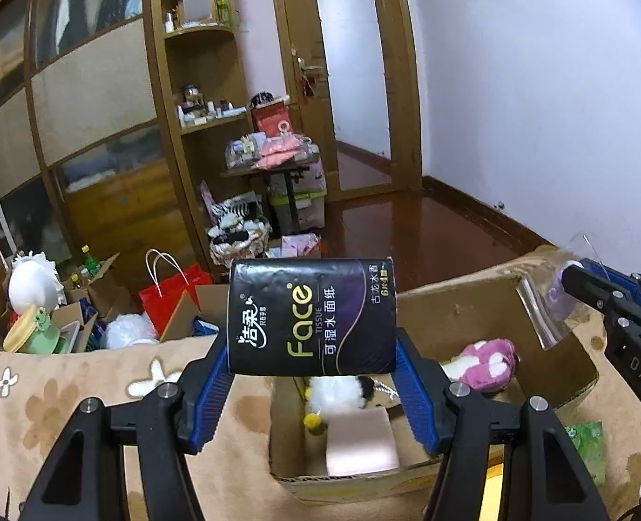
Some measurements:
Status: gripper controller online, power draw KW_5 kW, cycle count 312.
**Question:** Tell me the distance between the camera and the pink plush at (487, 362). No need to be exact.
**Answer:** about 22cm

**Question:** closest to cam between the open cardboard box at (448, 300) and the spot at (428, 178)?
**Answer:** the open cardboard box at (448, 300)

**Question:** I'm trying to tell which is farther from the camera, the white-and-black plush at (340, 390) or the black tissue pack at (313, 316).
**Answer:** the white-and-black plush

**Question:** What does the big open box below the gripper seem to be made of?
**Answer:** It seems to be made of brown cardboard.

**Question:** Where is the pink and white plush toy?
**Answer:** In the open cardboard box

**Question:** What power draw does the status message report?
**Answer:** The reported power draw is KW_5 kW.

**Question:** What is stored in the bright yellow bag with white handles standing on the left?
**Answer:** The bag with white handles is red, not yellow, and its contents can't be seen.

